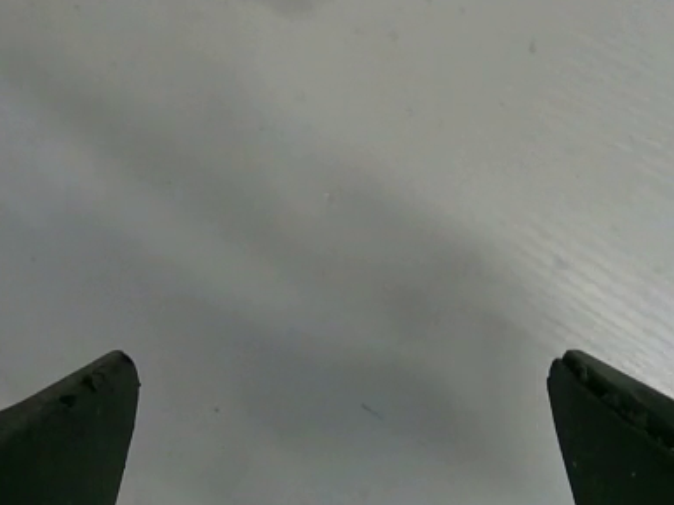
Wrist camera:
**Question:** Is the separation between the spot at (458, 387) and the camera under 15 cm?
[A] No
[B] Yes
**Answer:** [A]

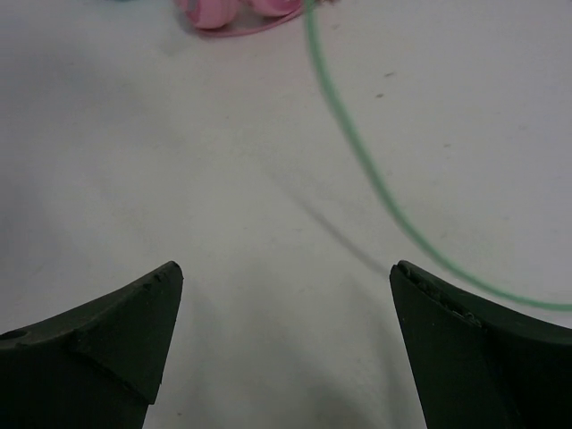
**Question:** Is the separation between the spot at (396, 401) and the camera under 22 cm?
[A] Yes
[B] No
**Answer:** [A]

